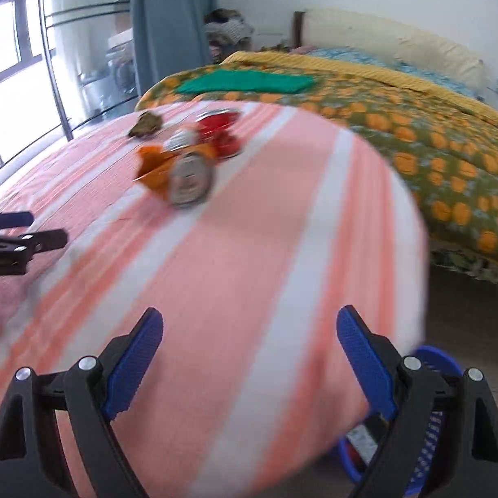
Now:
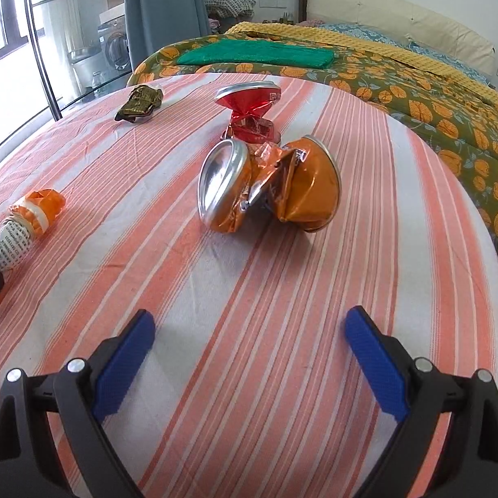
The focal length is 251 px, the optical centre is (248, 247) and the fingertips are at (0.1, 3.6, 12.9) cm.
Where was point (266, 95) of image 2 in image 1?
[229, 118]
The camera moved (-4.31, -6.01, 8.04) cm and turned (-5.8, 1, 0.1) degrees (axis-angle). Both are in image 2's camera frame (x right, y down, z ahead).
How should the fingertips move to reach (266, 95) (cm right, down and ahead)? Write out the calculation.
In image 1: (229, 118)
Lens distortion: too large to triangulate
Depth by eye ≈ 17.0 cm
Right of the camera ≈ 1.4 cm
Down from the camera ≈ -11.9 cm
From the fingertips = (right, down, depth) − fingertips = (1.4, -11.9, 17.0) − (0.1, 3.6, 12.9) = (1.3, -15.5, 4.1) cm
Between the fingers? no
